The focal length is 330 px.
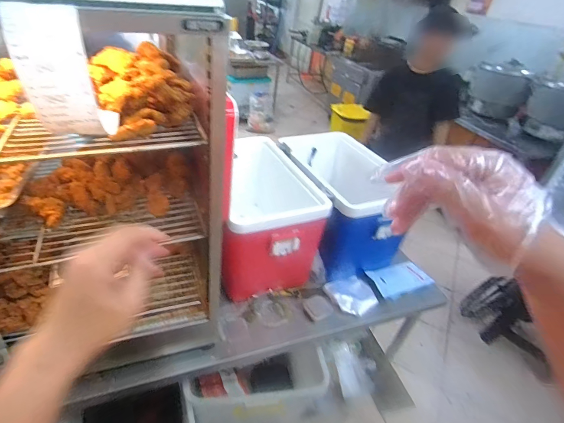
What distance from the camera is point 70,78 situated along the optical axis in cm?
37.5

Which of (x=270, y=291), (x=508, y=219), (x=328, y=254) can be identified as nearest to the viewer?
(x=508, y=219)

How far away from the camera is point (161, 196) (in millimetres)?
781

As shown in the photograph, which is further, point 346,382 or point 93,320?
point 346,382

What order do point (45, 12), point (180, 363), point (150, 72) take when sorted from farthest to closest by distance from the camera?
point (180, 363) → point (150, 72) → point (45, 12)

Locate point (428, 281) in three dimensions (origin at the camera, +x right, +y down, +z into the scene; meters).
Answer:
(0.505, 0.248, 1.225)

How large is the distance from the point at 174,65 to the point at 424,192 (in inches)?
27.10

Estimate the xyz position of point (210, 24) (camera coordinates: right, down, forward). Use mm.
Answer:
(-101, -260, 448)

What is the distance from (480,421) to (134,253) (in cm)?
204.0

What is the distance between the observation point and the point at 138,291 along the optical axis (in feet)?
1.051

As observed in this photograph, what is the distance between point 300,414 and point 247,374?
267 millimetres

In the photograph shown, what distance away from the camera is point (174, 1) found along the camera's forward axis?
0.436m

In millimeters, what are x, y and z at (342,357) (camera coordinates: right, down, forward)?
(254, 631, 1460)

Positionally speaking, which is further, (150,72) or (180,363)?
(180,363)

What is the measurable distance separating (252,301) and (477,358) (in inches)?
61.82

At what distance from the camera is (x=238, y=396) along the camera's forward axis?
1.306 meters

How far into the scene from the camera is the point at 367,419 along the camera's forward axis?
55.07 inches

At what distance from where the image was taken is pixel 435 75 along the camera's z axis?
1.922m

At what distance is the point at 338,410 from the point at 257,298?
69.8cm

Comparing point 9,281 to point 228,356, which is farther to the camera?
point 228,356

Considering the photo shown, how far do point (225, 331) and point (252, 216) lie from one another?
51.1cm

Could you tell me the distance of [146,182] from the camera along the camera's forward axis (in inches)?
32.65

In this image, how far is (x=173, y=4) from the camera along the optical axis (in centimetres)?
43.1
